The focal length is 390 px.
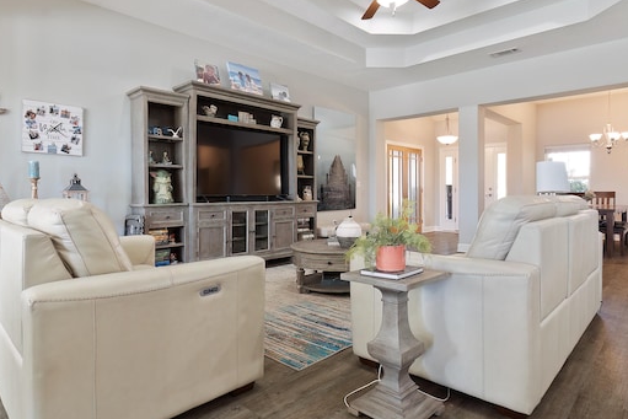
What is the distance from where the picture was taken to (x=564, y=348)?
83.7 inches

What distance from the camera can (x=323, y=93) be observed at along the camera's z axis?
656 cm

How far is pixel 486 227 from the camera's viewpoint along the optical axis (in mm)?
1934

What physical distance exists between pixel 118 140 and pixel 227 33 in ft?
6.08

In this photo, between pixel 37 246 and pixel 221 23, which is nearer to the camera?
pixel 37 246

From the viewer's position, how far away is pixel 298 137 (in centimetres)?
579

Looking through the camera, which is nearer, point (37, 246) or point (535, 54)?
point (37, 246)

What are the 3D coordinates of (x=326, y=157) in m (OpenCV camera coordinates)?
(0.22, -0.88, 6.58)

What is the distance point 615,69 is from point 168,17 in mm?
5579

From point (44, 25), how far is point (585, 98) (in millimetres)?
9344

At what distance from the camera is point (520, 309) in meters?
1.64

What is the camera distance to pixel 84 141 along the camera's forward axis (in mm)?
4042

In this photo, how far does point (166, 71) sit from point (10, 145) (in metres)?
1.76

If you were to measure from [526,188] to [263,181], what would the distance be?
6323mm

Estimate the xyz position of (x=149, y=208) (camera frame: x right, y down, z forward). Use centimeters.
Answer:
(-173, -2, 417)

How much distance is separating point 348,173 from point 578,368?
509 centimetres

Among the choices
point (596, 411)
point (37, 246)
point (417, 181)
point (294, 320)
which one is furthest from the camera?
point (417, 181)

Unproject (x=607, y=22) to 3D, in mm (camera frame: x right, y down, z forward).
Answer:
(3409, -2168, 4351)

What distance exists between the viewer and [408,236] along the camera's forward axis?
1.71 meters

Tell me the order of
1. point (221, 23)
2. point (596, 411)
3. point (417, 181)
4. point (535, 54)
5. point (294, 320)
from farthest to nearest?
point (417, 181) > point (535, 54) > point (221, 23) > point (294, 320) > point (596, 411)

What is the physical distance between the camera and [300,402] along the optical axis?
1.92 metres

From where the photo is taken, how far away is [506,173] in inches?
340

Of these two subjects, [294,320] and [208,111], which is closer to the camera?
[294,320]
